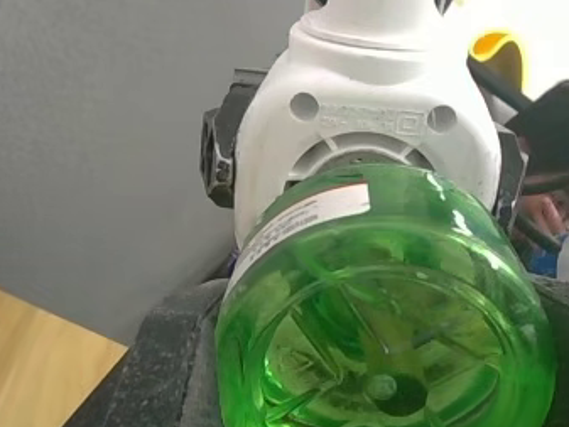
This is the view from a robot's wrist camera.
* **sensor-to-point <299, 59> distance (cm):** 14.6
* **range point <451, 228> to point <482, 118> (cm):** 7.2
* **point <451, 228> depth value (cm):** 8.1
* **point <152, 335> z-depth (cm):** 8.1
* **real distance point <152, 335> to point <365, 61> (cm):** 8.3
